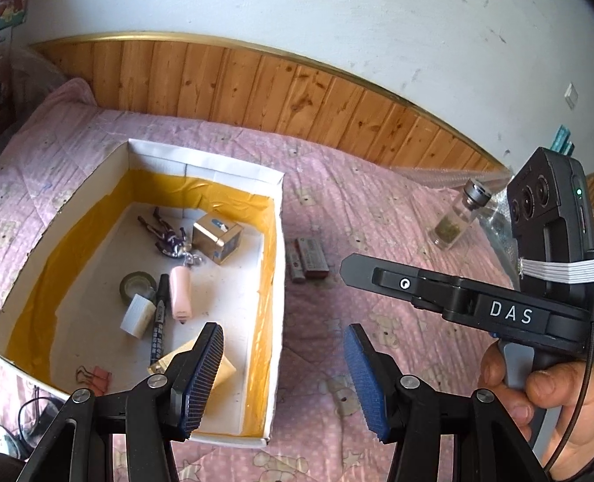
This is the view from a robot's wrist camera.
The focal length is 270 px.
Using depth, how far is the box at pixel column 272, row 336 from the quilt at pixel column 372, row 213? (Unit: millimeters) 452 mm.
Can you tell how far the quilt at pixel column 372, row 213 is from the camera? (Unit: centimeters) 58.7 cm.
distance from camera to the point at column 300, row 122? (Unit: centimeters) 68.7 cm.
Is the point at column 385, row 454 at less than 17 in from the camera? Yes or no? Yes.
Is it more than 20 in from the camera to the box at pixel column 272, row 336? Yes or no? No.
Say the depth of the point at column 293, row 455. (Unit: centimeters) 22.0 cm.
